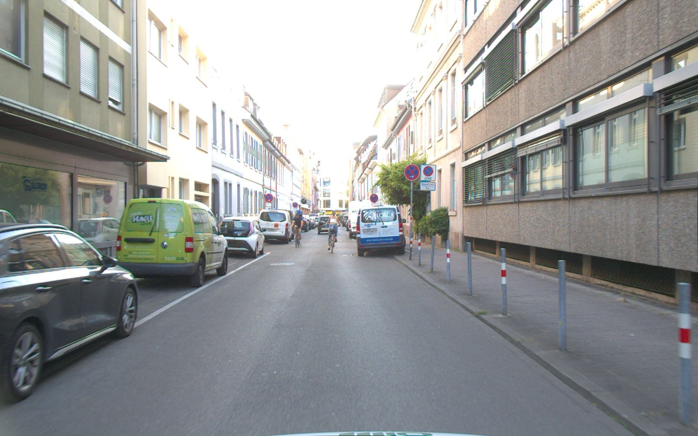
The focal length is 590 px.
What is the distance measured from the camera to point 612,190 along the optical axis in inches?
409

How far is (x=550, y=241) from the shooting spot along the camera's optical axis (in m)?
13.5

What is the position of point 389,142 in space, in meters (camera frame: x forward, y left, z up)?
(54.61, -3.22, 6.36)

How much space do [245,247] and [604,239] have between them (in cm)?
1398

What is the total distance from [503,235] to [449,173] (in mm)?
8631

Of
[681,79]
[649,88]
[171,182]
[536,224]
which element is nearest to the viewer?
[681,79]

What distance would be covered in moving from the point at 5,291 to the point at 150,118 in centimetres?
1653

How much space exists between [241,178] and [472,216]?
2321 cm

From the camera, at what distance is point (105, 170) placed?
54.6 feet

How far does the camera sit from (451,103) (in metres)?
25.4

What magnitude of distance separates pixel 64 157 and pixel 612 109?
12.1 m

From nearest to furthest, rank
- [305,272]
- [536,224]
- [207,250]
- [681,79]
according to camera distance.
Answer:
1. [681,79]
2. [207,250]
3. [536,224]
4. [305,272]

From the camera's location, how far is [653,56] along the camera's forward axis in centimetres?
905

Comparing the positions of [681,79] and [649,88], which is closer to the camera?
[681,79]

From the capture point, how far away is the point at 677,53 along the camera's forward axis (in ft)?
28.0

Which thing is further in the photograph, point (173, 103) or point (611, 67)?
point (173, 103)

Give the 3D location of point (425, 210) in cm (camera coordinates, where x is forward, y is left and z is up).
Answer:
(3246, -391, 23)

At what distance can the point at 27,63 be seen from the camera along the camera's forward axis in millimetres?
12628

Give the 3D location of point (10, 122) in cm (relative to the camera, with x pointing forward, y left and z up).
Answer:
(1091, 639, 164)

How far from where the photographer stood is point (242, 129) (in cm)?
4131

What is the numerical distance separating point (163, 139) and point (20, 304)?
17.7 metres

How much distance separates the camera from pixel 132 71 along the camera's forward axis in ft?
62.4
